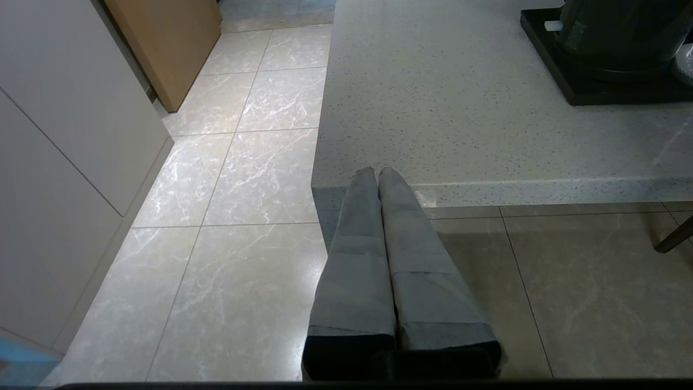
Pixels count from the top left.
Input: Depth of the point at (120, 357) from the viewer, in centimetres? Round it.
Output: 112 centimetres.
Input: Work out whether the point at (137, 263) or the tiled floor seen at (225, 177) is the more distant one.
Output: The tiled floor seen at (225, 177).
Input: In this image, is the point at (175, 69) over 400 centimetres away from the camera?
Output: No.
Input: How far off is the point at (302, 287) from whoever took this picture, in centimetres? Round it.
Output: 121 centimetres.
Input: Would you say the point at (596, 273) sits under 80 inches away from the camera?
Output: Yes.
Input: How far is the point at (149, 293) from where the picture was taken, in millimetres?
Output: 1261 millimetres.
